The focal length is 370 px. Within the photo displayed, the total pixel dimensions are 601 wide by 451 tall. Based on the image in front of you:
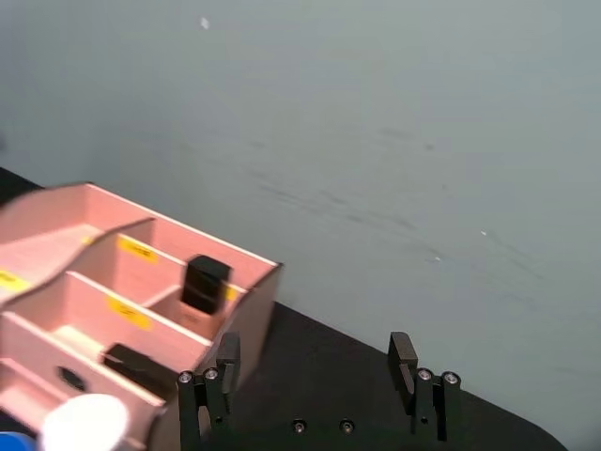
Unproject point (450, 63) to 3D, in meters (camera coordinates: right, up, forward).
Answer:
(0.172, 0.184, 0.416)

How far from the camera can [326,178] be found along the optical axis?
0.508 meters

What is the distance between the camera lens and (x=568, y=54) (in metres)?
0.374

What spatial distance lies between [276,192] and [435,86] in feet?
0.819

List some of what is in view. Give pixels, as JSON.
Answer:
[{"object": "box", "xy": [94, 281]}]

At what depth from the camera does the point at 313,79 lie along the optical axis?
1.579 feet

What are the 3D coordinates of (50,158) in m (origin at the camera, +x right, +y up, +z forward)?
(-0.487, 0.133, 0.720)

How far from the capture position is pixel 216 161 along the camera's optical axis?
570 millimetres

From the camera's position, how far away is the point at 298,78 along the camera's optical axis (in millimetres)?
488

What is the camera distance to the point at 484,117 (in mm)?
416

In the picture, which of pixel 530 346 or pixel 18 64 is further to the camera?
pixel 18 64

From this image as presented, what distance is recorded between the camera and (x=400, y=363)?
5.70 inches

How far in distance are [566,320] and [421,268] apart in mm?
175

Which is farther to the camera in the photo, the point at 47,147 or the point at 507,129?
the point at 47,147

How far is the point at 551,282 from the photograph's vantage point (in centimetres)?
43.1

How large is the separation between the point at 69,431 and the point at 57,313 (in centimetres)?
21.4

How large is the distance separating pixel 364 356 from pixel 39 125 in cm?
72.8

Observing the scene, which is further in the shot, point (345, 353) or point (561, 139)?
point (345, 353)
